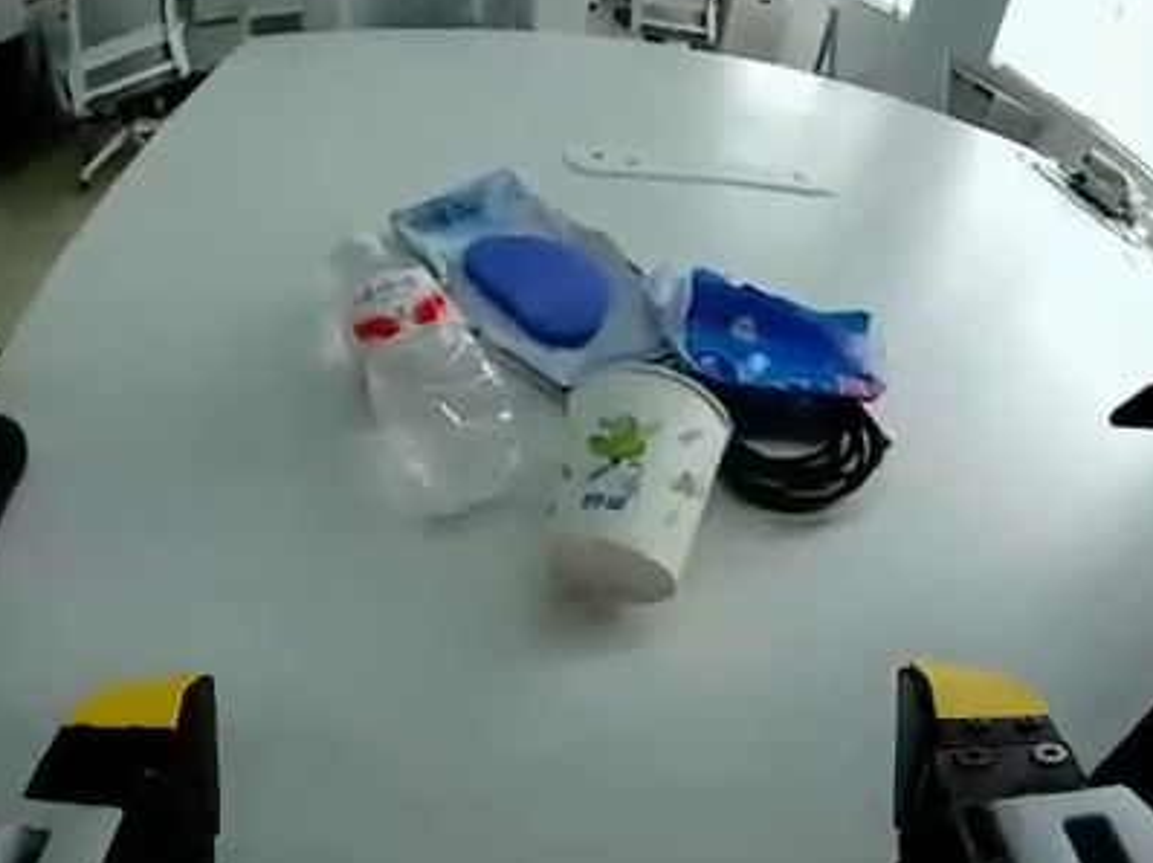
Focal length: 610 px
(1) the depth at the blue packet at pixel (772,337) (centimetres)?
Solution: Around 34.1 centimetres.
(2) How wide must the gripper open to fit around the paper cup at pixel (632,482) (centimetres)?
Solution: Roughly 6.0 centimetres.
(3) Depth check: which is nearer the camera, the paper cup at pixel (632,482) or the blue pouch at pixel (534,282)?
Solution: The paper cup sits closer.
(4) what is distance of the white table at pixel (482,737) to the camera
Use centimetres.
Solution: Roughly 20.3 centimetres from the viewpoint.
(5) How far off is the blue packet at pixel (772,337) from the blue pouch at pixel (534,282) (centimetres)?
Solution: Roughly 14.8 centimetres.
